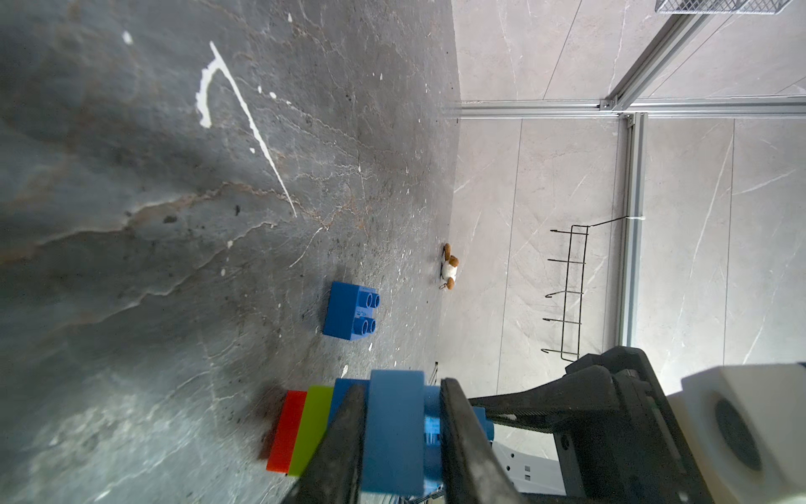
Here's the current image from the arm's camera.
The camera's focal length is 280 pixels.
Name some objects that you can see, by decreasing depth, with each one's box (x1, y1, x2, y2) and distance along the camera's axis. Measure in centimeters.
black wire hook rack: [541, 216, 630, 362], 76.4 cm
brown and white toy: [440, 243, 459, 290], 69.8 cm
red toy block: [267, 391, 307, 474], 13.1 cm

